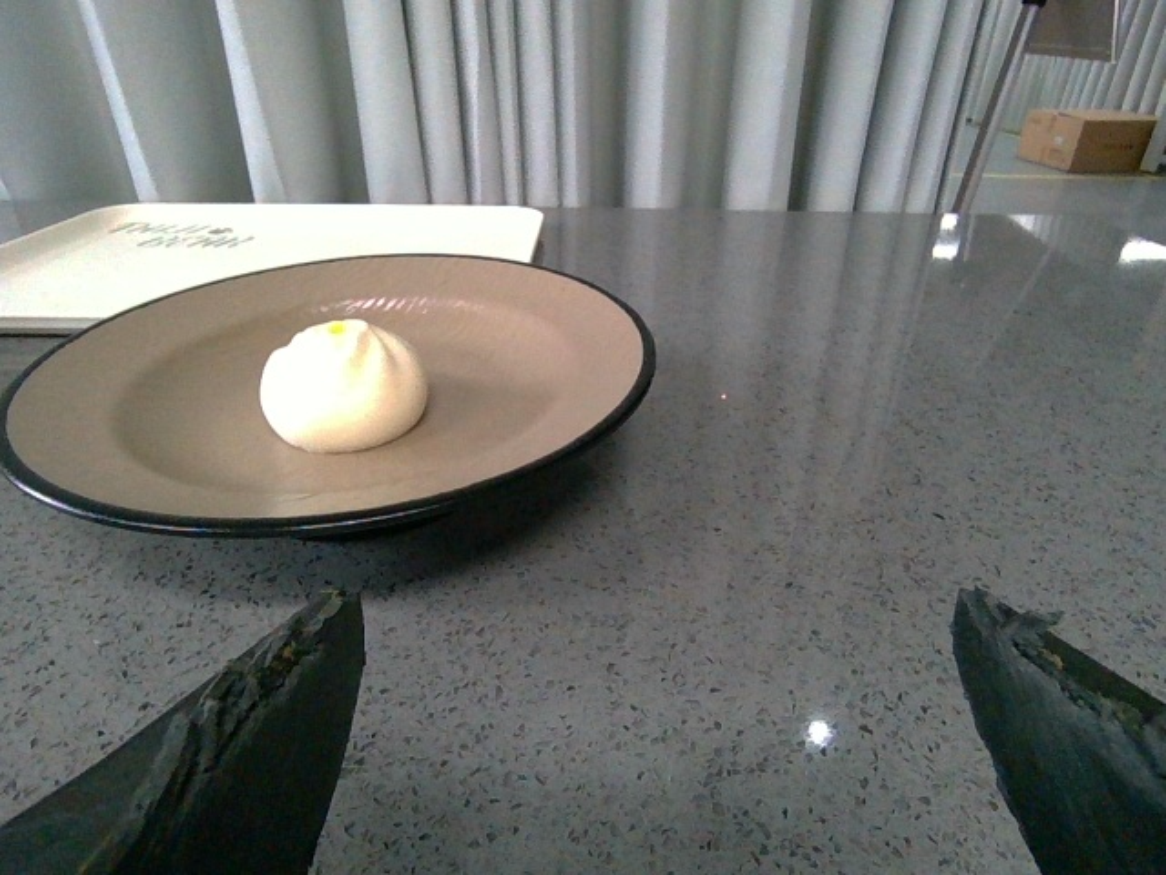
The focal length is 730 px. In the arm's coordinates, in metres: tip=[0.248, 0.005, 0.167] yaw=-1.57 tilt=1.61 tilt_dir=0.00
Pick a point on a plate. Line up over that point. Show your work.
Plate: pixel (135, 429)
Going straight down, the gripper lands: below the image
Error right in the image ≈ -0.164 m
Error up in the image ≈ 0.142 m
Image right, in the arm's axes = (cos(yaw), sin(yaw)) = (cos(-1.57), sin(-1.57)) = (0.001, -1.000)
Image up, in the arm's axes = (-sin(yaw), cos(yaw)) = (1.000, 0.001)
Move = error right · image right + error up · image up = -0.164 · (0.001, -1.000) + 0.142 · (1.000, 0.001) = (0.142, 0.164) m
Target = tip + move = (0.248, 0.005) + (0.142, 0.164) = (0.390, 0.169) m
Distance to move = √(0.142² + 0.164²) = 0.217 m
Lined up already (within 0.02 m)? 0.217 ≥ 0.02, so no
